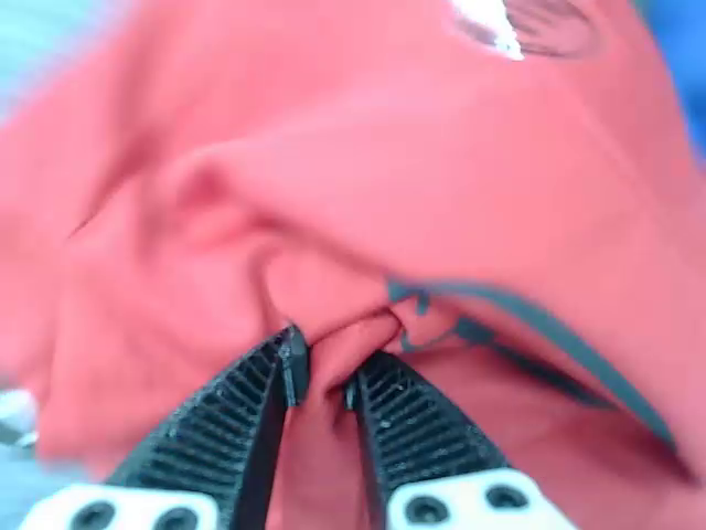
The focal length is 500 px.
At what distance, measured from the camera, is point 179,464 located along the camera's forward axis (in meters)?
0.08

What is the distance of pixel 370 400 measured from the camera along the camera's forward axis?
10.1cm

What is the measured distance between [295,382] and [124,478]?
0.145 ft

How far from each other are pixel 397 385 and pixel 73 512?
0.198 ft

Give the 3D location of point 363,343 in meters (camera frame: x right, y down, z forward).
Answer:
(0.005, 0.020, 0.119)

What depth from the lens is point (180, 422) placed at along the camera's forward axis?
92mm

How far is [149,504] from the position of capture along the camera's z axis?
72mm

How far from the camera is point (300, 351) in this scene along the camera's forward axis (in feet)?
0.38

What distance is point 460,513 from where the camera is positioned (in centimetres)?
7.2

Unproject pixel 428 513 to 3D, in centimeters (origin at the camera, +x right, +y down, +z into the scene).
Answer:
(1.3, 3.7, 7.3)

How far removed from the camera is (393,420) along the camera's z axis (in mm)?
94

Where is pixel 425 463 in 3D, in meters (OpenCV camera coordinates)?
(0.014, 0.034, 0.083)

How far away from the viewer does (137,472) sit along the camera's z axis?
81mm

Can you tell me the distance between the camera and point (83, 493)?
0.07m
